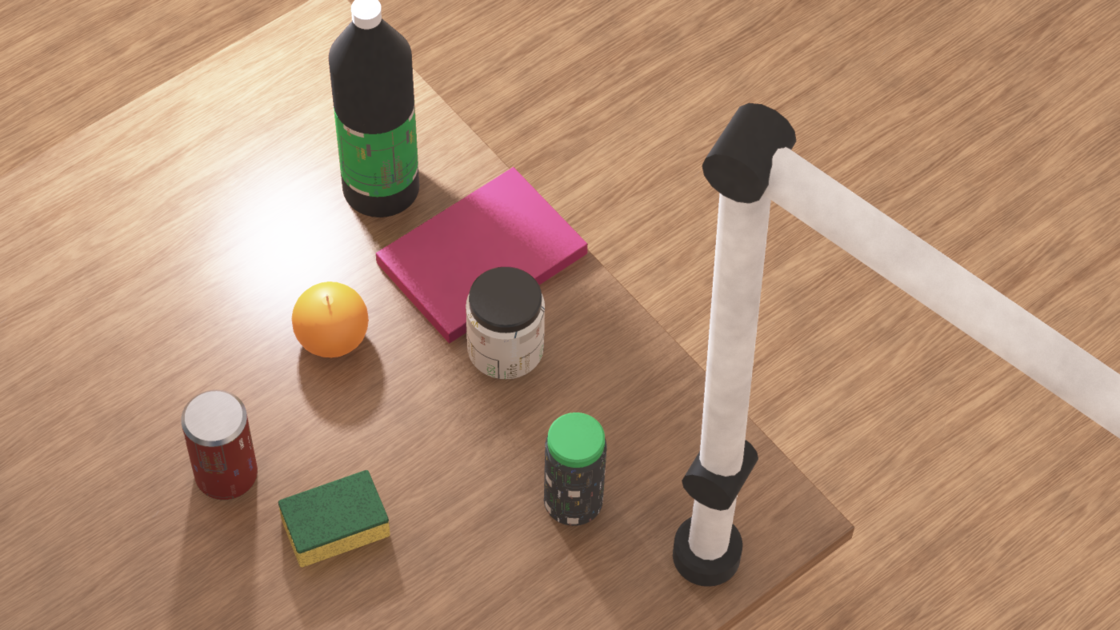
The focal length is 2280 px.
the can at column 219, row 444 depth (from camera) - 2.3 m.
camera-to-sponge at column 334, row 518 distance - 2.3 m.
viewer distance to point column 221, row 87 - 2.7 m.
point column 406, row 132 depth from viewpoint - 2.5 m.
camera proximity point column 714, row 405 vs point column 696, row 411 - Point column 714, row 405.
